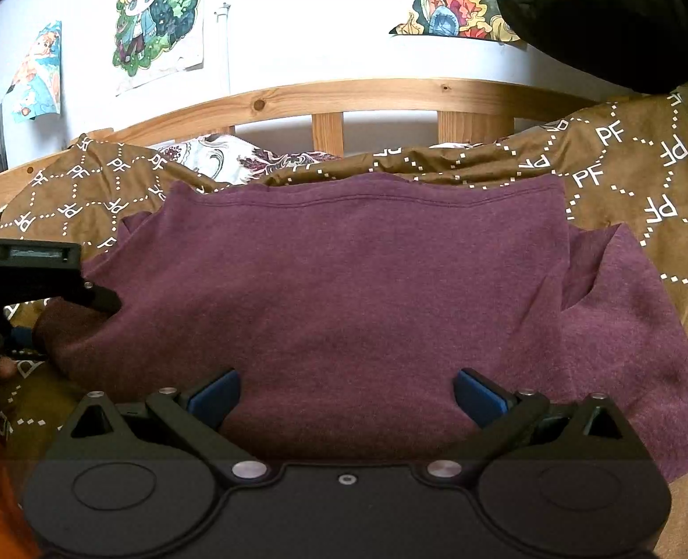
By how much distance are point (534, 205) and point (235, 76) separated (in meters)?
0.547

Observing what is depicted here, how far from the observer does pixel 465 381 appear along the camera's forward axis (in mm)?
118

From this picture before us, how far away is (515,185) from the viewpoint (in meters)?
0.220

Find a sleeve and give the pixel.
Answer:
(619, 307)

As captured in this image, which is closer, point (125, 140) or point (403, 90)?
point (403, 90)

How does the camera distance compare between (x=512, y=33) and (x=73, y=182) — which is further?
(x=512, y=33)

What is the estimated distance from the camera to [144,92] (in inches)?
20.71

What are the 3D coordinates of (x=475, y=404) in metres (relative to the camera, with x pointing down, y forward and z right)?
(0.044, 0.106, 0.047)

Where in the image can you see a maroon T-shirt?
[344, 280]

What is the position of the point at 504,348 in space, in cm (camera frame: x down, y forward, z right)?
(3.3, 14.7, 7.9)

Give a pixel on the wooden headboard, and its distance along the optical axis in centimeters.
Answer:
(344,93), 43.5 centimeters

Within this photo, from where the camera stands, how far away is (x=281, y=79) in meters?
0.494

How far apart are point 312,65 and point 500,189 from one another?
16.69 inches

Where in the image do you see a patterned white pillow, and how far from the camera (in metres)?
(220,158), 0.457 metres

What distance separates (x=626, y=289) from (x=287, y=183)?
13.59 inches

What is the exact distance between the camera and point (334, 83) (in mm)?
430

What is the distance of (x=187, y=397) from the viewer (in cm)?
9.1

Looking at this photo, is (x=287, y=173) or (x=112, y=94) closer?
(x=287, y=173)

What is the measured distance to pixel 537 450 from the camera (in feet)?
0.180

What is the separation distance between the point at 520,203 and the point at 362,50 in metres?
0.415

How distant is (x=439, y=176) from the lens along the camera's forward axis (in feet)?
0.981
